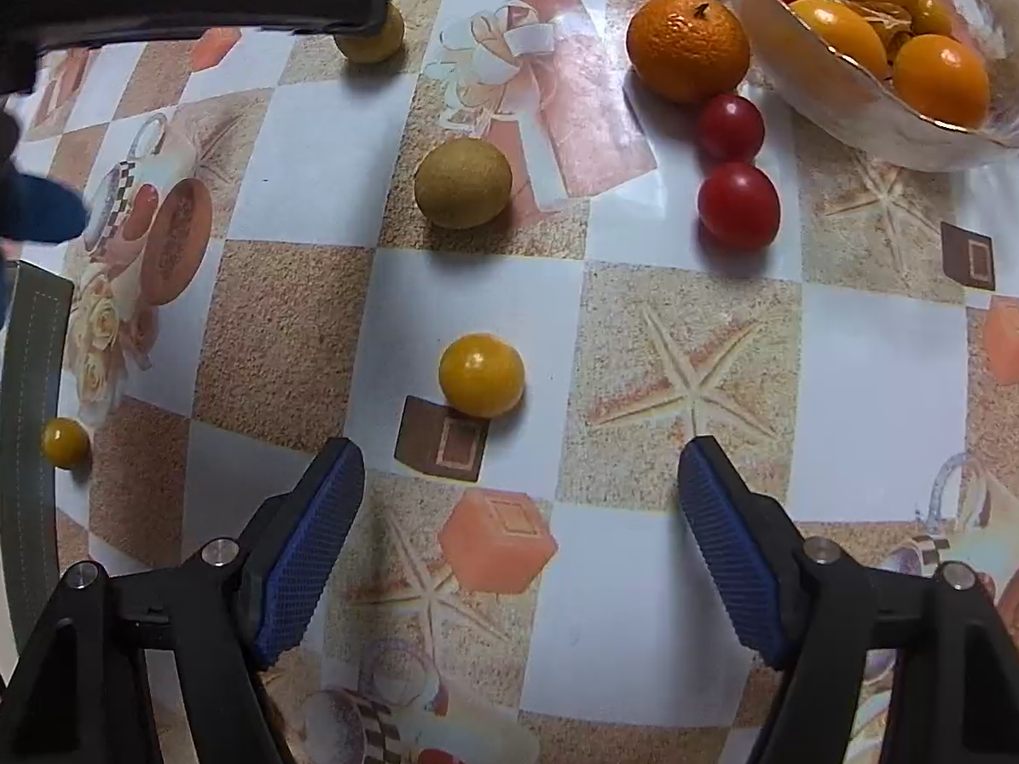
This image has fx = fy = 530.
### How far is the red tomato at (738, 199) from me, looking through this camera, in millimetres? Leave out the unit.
124

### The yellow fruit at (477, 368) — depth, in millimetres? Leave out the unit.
126

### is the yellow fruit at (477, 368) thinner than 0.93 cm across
No

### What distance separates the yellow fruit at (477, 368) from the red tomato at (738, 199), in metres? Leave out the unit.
0.08

